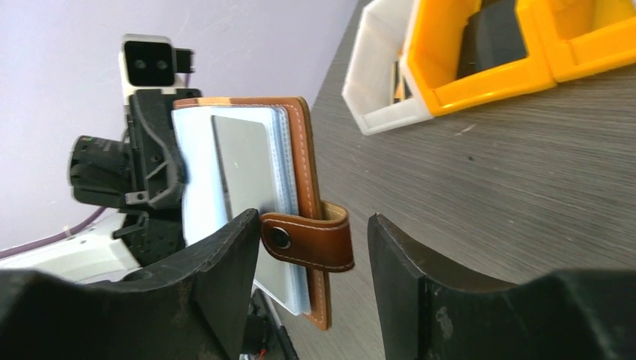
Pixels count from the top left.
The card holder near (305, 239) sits 0.026 meters from the gripper's fingertips.
